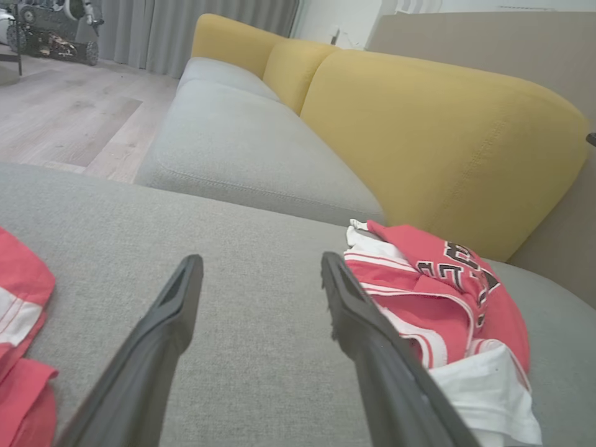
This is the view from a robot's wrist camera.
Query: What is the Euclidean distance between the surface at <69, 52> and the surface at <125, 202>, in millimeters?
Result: 3011 mm
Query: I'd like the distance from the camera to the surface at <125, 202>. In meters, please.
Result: 0.337 m
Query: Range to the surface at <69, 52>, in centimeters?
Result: 235.0 cm
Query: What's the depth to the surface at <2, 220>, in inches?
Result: 9.6 in
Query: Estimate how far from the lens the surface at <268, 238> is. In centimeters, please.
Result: 36.8 cm
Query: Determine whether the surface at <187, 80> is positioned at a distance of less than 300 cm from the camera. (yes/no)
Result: Yes
